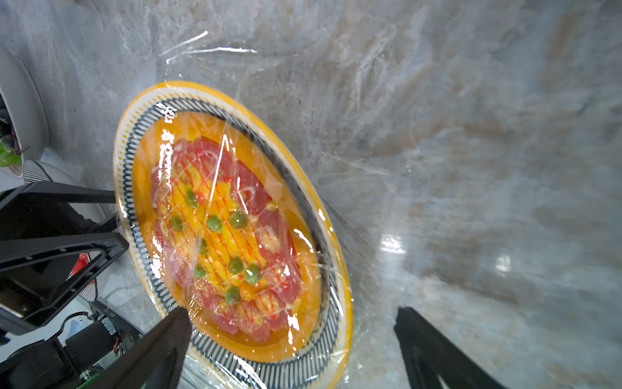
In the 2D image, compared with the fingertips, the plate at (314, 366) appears lower.
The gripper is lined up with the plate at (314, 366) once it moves 1 centimetre to the right and 5 centimetres down.
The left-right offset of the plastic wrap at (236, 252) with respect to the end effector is 4 centimetres to the left.
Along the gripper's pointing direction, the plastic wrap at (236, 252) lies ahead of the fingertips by 5 centimetres.
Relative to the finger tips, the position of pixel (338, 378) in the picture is lower.
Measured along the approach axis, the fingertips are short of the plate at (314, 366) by 1 centimetre.
